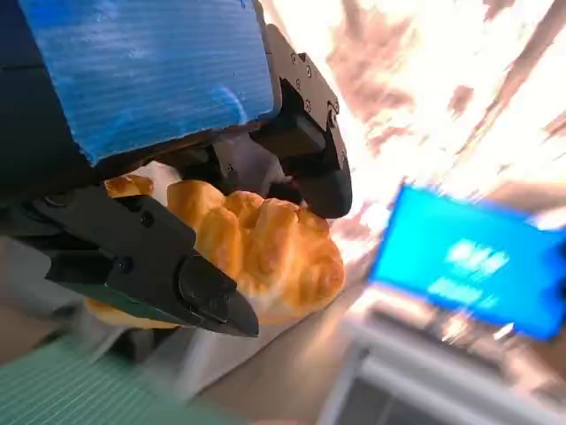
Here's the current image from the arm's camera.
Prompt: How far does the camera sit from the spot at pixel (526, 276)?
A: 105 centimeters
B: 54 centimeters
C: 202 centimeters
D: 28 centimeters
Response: A

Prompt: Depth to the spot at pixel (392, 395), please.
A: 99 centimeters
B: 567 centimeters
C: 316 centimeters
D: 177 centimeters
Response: A

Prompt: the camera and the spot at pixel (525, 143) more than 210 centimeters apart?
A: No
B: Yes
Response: B

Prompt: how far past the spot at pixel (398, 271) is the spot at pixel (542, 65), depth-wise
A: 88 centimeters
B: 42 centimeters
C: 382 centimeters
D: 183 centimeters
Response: D

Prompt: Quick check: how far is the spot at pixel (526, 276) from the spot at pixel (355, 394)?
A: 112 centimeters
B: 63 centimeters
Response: B

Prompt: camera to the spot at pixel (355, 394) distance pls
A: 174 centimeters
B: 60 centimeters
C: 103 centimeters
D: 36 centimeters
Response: C

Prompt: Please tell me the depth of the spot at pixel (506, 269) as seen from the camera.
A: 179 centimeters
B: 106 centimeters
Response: B

